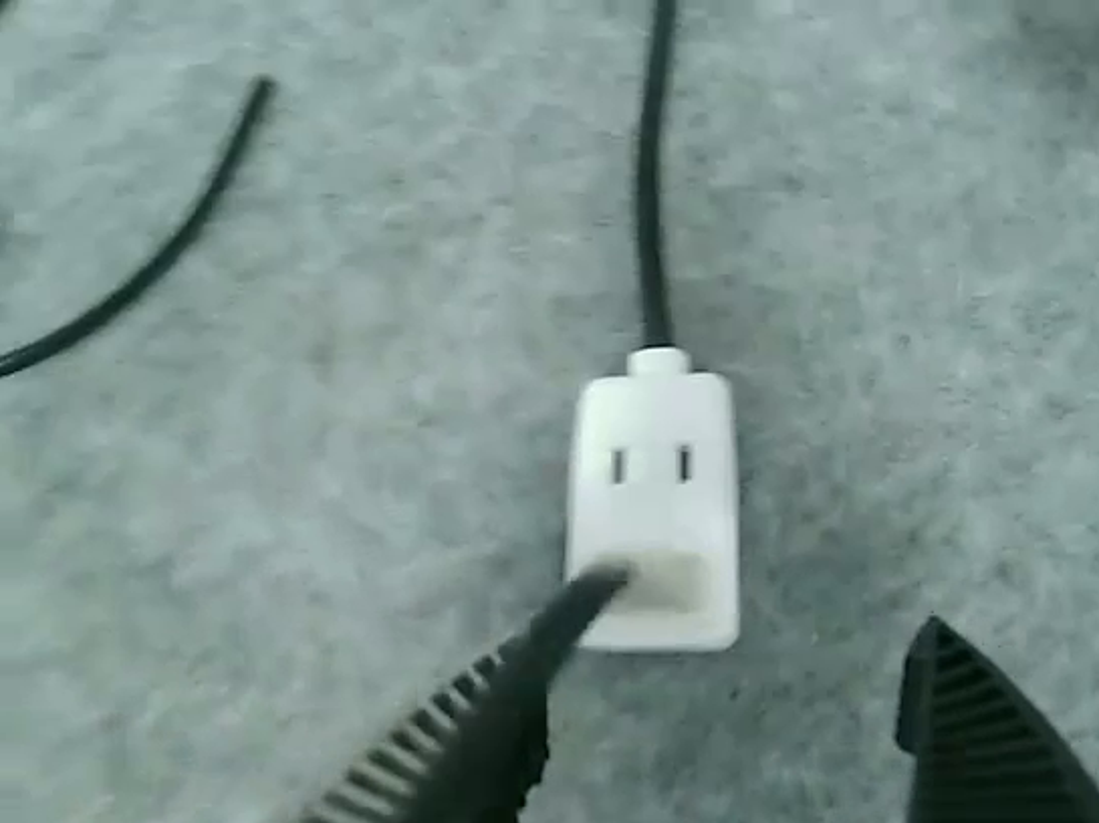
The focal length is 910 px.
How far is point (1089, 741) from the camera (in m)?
0.160
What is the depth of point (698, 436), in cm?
16.7
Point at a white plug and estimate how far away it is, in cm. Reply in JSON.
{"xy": [654, 452], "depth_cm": 16.7}
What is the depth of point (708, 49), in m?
0.210
